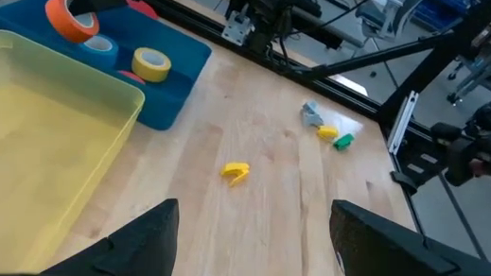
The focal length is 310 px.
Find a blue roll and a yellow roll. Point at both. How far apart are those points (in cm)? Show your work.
Blue roll: at (98, 46), depth ≈ 47.3 cm
Yellow roll: at (151, 64), depth ≈ 49.1 cm
Gap in the image plane ≈ 8.2 cm
Depth gap = 49.1 - 47.3 = 1.8 cm
Total distance = sqrt(gap in the image plane^2 + depth gap^2) = sqrt(8.2^2 + 1.8^2) = 8.4 cm
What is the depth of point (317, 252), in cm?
40.3
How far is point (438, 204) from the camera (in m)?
2.22
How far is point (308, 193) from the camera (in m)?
0.48
